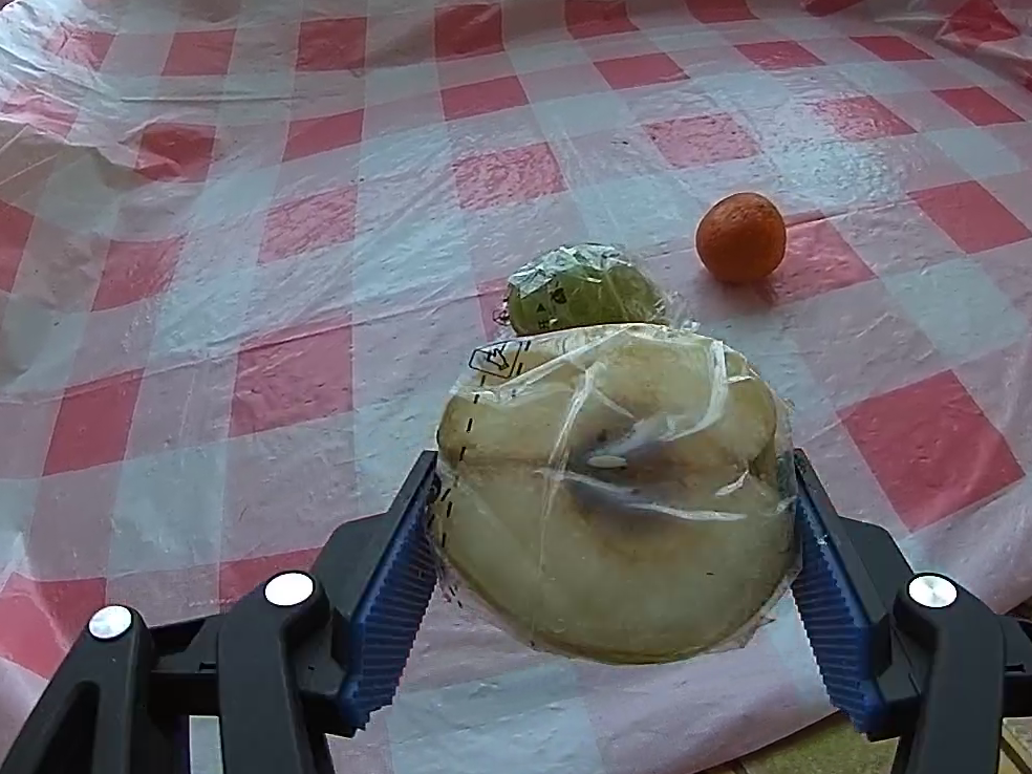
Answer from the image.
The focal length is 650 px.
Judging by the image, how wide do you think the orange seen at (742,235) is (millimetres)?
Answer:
38 millimetres.
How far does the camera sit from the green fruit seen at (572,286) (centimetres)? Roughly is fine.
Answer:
22 centimetres.
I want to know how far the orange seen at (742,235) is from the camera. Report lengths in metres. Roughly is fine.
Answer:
0.26 metres.
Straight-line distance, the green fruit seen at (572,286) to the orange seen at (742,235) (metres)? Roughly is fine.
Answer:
0.08 metres.
